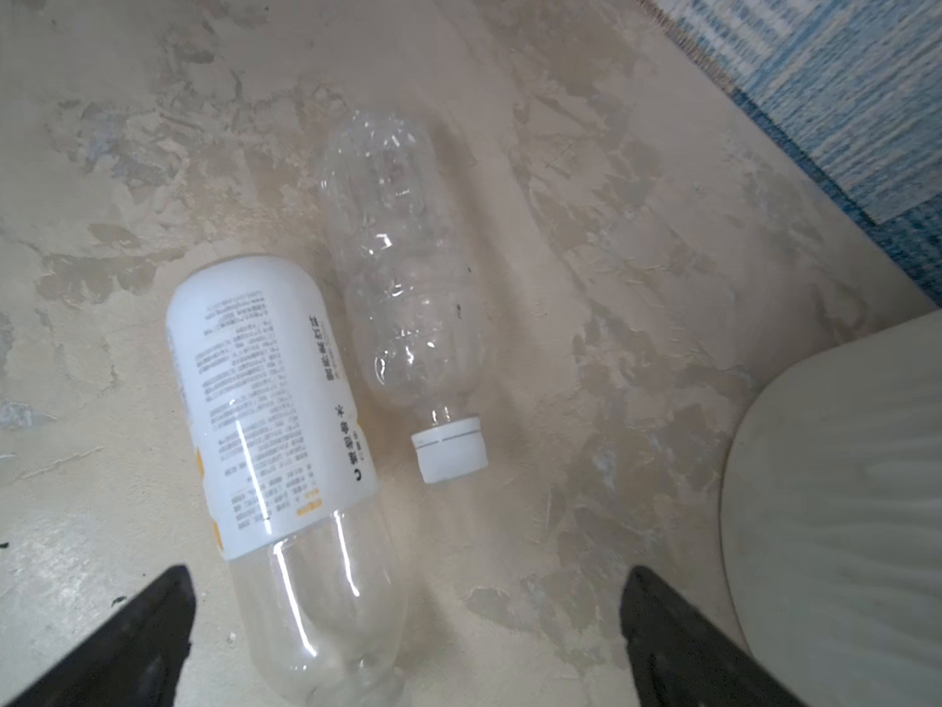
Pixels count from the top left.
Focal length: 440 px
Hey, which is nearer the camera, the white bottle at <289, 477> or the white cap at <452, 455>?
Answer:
The white bottle, it seems.
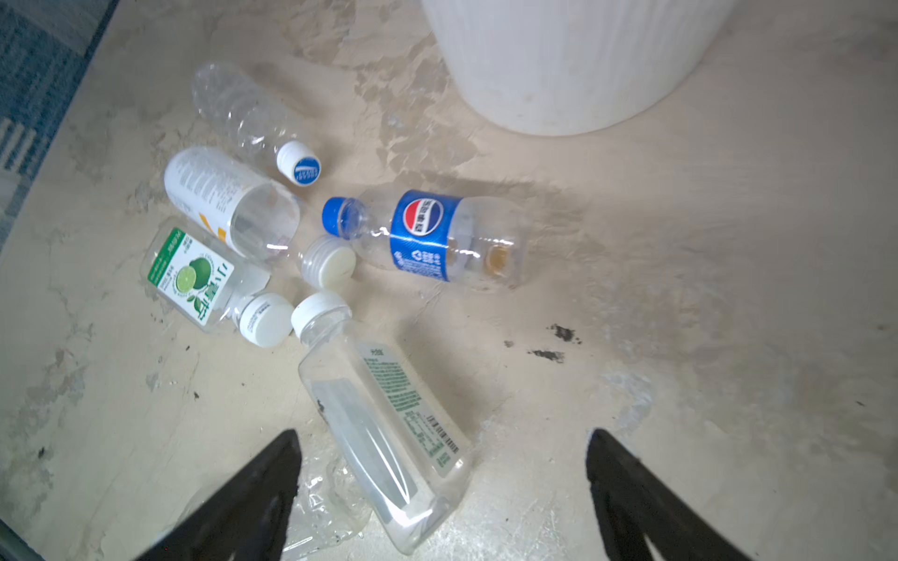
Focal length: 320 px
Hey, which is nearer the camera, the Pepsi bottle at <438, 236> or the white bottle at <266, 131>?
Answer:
The Pepsi bottle, it seems.
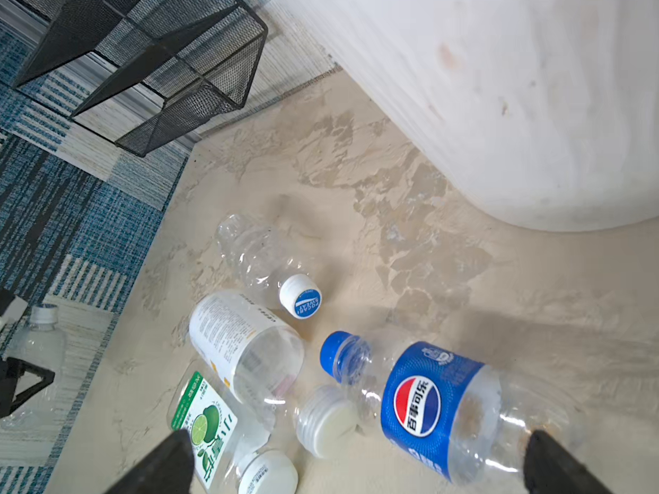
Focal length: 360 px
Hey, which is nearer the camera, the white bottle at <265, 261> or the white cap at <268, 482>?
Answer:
The white cap, it seems.
